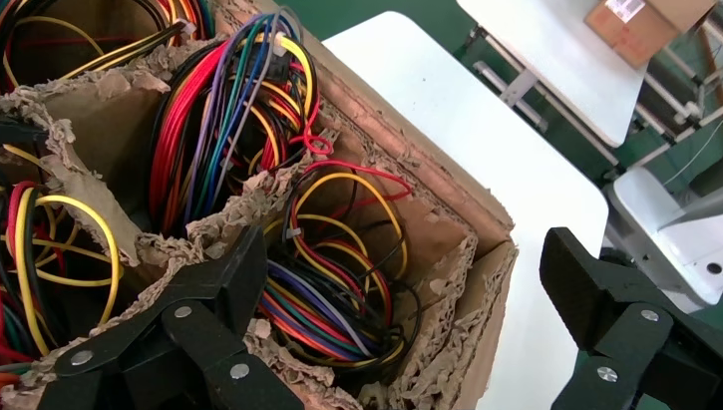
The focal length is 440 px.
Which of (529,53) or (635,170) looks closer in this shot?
(529,53)

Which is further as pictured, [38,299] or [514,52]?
[514,52]

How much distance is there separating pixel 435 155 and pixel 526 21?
1208 mm

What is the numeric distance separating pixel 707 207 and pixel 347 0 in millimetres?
1778

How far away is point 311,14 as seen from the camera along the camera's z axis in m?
1.96

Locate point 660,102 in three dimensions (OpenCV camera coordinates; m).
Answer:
(1.357, -0.467, 1.906)

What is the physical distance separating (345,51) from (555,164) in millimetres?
455

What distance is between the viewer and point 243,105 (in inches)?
7.05

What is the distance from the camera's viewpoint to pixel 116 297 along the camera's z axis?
0.15 meters

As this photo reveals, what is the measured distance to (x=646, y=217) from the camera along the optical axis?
1.59m

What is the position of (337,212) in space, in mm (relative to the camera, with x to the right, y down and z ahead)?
(-12, 4, 225)

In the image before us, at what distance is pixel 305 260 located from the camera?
19.2cm

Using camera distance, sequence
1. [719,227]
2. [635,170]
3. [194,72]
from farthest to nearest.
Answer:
[635,170]
[719,227]
[194,72]

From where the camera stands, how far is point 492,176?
72.1cm

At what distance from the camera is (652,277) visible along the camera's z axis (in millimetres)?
1603

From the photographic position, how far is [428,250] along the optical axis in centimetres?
21.4

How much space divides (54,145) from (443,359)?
153mm

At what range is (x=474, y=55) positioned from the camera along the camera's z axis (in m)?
2.35

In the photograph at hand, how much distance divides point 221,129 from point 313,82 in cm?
4.3

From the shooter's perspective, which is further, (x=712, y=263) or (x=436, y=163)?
(x=712, y=263)

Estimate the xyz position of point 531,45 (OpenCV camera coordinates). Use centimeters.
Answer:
(45.0, -42.3, 114.1)

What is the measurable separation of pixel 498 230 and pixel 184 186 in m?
0.14

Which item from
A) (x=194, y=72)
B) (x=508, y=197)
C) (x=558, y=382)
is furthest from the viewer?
(x=508, y=197)
